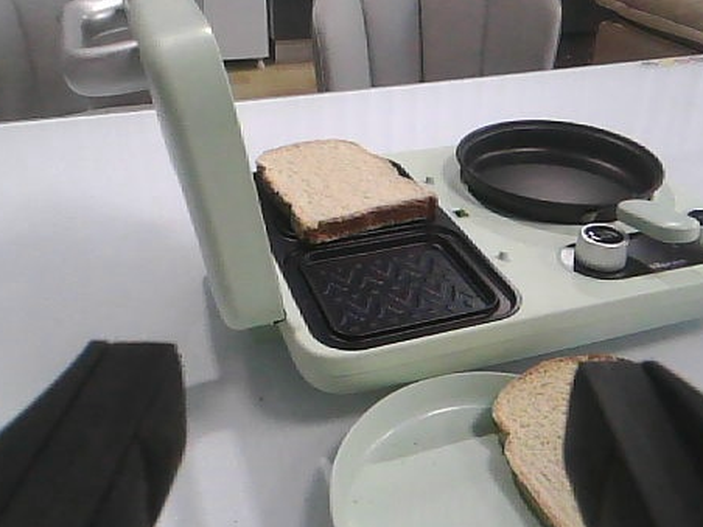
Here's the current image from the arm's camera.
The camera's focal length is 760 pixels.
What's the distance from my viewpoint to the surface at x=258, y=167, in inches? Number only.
24.0

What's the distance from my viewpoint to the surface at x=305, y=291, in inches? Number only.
19.2

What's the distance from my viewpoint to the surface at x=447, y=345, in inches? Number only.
17.7

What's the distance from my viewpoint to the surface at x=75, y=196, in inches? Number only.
28.6

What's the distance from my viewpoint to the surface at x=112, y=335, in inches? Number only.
21.5

